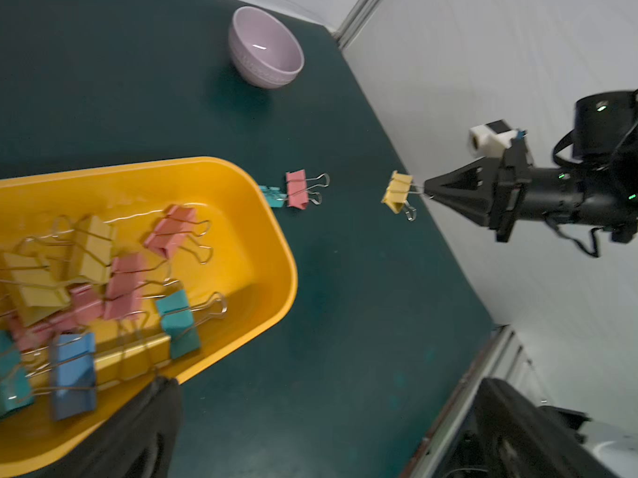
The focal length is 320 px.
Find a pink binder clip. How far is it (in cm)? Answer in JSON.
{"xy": [300, 193], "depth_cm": 43.5}
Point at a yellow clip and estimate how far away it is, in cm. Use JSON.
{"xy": [38, 296], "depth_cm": 21.7}
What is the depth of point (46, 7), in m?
0.341
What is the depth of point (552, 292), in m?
0.583
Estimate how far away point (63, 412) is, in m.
0.207
